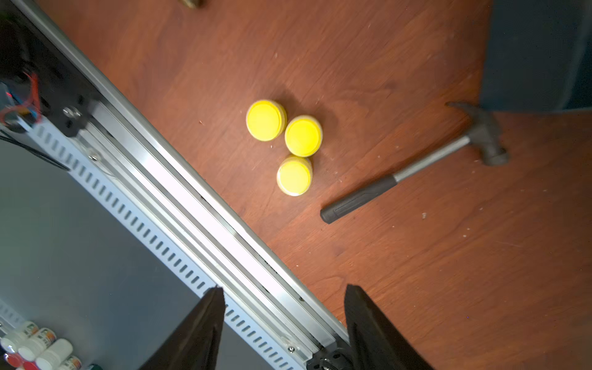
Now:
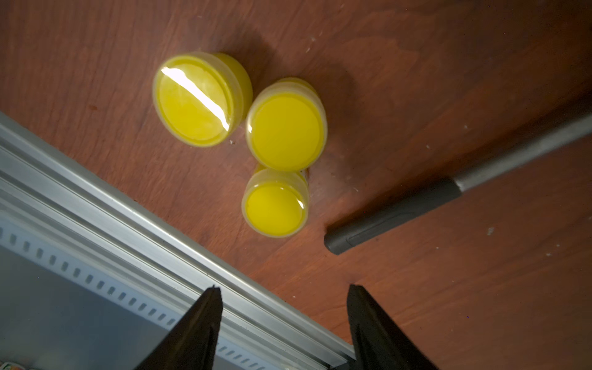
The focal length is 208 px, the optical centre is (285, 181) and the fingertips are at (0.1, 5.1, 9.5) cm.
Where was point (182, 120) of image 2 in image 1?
[256, 128]
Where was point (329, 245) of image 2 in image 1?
[323, 214]
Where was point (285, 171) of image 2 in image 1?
[300, 157]
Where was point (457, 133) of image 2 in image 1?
[393, 150]
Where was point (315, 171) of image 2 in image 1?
[317, 167]
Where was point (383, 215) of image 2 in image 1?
[355, 194]
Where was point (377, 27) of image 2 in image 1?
[349, 96]
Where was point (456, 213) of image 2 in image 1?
[400, 200]
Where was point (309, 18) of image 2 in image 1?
[317, 90]
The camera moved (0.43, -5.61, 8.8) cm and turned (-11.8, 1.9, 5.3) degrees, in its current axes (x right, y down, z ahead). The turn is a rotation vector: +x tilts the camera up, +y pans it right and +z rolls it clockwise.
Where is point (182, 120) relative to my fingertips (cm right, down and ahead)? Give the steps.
In image 1: (256, 128)
Lens distortion: small
Corrected for the turn = (256, 128) rotated by (11.8, -1.9, -5.3) degrees = (239, 82)
Disparity in x = 239 - 182 = 57 px
Pixels from centre = 239 - 285 = -46 px
Depth = (focal length * move right - pixels from centre * move ahead) / disparity = (208 * 0.43 - (-46) * 8.8) / 57 = (89.44 - (-404.8)) / 57 = 494.24 / 57 = 8.7 cm
Right of the camera = (x - centre x) * depth / focal length = (182 - 285) * 8.7 / 208 = -4.3 cm
Down from the camera = (y - centre y) * depth / focal length = (120 - 181) * 8.7 / 208 = -2.6 cm
Offset = (right, down, depth) - fingertips = (-4.3, -2.6, 8.7) - (0.1, 5.1, 9.5) = (-4.4, -7.7, -0.8) cm
Would the fingertips close on that exact spot? no
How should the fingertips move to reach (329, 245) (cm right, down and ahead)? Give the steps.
In image 1: (323, 214)
Lens distortion: small
Corrected for the turn = (323, 214) rotated by (11.8, -1.9, -5.3) degrees = (316, 168)
Disparity in y = 168 - 245 = -77 px
Pixels from centre = 168 - 181 = -13 px
Depth = (focal length * move down - pixels from centre * move ahead) / disparity = (208 * (-5.61) - (-13) * 8.8) / (-77) = (-1166.88 - (-114.4)) / (-77) = -1052.48 / (-77) = 13.7 cm
Right of the camera ~ 2.9 cm
Down from the camera ~ 3.9 cm
Offset = (right, down, depth) - fingertips = (2.9, 3.9, 13.7) - (0.1, 5.1, 9.5) = (2.8, -1.2, 4.2) cm
Would the fingertips close on that exact spot? no
